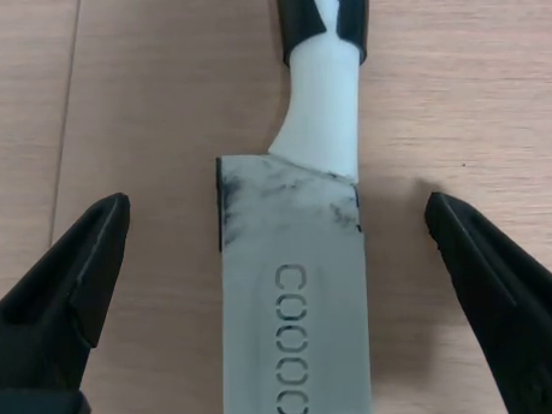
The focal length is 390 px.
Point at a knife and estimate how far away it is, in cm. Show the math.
Location: (272, 193)
Opposite edges: (219, 213), (359, 212)
Apparent span = √((359 − 219)² + (213 − 212)²) = 140 px
Real span ≈ 4.4 cm
Distance = focal length × real span ÷ apparent span = 390 × 4.4 ÷ 140 = 12.3 cm
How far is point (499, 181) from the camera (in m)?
0.143
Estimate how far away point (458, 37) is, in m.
0.156
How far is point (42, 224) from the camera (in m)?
0.142
